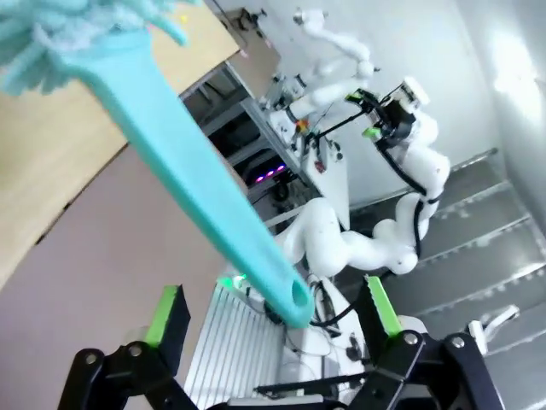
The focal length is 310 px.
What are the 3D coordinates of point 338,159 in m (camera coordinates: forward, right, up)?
(2.751, 0.581, 0.456)

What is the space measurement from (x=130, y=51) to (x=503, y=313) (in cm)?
159.4

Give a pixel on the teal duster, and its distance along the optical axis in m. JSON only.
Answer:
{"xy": [188, 176], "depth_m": 0.108}

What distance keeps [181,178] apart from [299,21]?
1842 mm

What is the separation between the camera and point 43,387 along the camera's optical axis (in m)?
0.322

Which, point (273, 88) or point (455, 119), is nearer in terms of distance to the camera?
point (273, 88)

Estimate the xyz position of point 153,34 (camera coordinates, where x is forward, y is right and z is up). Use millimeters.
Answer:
(329, -153, 222)

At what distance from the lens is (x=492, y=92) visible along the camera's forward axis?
9.234ft

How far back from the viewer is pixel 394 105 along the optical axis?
664 millimetres

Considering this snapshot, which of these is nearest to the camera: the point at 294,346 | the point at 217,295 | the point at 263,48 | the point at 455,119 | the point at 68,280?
the point at 68,280

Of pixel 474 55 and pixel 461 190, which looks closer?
pixel 474 55

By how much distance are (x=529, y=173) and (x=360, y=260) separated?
3.163 metres

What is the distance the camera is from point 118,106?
88 millimetres

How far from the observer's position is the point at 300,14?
1561 millimetres

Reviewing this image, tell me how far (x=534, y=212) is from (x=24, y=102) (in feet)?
12.799

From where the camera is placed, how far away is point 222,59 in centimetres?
47.3

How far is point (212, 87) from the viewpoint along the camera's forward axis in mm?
2916

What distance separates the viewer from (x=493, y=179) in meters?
3.164
